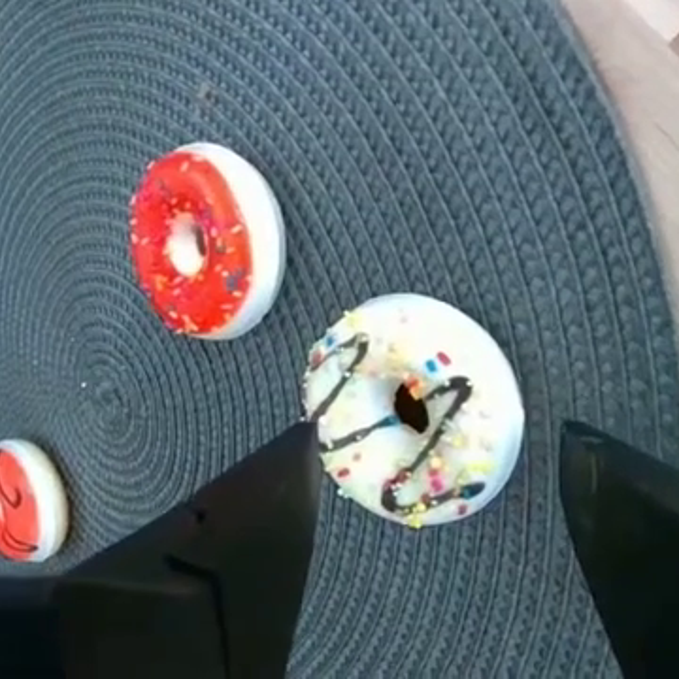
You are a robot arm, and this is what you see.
| alignment offset from the gripper axis to the cream donut at column 412, row 406 | 0.006 m left / 0.001 m up. |
| remaining stroke from fingertips to the cream donut at column 412, row 406 | 0.014 m. |
